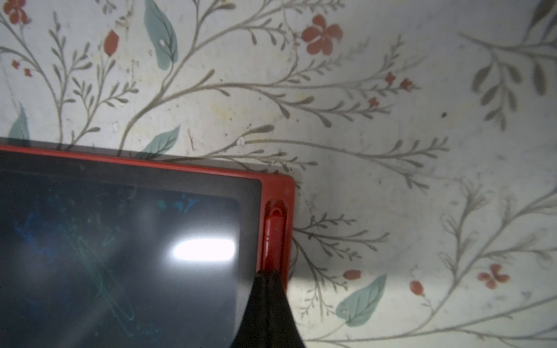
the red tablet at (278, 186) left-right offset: 0.3 cm right
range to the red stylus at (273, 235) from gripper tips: 2.3 cm
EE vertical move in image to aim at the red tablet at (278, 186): up
